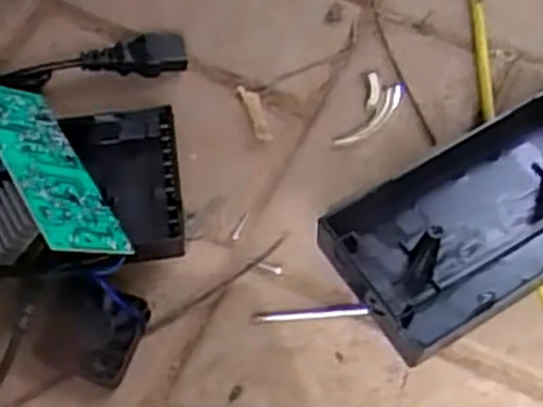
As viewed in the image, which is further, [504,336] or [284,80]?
[284,80]

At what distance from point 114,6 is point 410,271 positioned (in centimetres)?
26.4

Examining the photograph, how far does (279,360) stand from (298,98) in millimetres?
173

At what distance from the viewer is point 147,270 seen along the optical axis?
0.494m

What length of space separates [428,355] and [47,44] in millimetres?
310

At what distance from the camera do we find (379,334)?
47.4cm

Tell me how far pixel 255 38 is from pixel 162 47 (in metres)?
0.065

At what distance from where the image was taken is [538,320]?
47.5 centimetres

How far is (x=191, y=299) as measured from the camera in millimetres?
486

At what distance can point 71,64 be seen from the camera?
537 mm

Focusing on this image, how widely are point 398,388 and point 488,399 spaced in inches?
1.78

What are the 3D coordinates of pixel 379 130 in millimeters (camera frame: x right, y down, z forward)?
(65, -44, 535)

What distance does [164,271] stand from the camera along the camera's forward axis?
49.4 centimetres

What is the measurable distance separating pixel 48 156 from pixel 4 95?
0.047 meters

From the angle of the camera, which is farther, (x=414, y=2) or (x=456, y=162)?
(x=414, y=2)

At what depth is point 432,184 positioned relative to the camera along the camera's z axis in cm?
49.0

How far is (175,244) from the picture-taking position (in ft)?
1.587

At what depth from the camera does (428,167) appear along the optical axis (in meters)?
0.480

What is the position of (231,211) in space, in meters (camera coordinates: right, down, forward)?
(-0.024, 0.005, 0.515)

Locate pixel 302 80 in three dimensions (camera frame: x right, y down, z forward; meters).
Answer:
(0.019, -0.078, 0.559)
